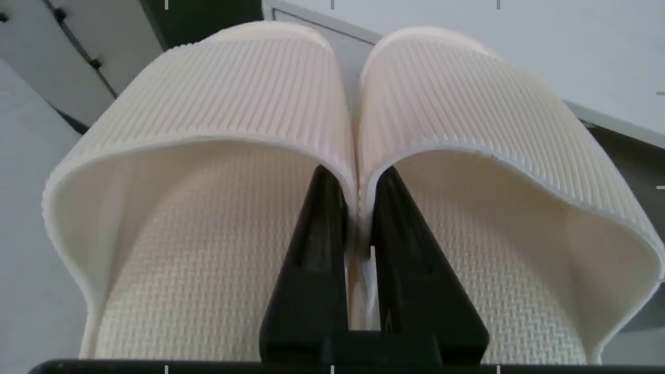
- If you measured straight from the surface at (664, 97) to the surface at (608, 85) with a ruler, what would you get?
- About 0.044 m
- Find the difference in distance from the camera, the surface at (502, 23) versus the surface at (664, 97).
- About 0.057 m
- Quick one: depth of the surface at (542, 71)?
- About 0.306 m
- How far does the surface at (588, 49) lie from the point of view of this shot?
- About 0.326 m
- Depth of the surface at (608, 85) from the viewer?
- About 0.297 m
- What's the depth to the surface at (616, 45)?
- About 0.331 m
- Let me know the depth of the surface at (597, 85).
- About 0.297 m
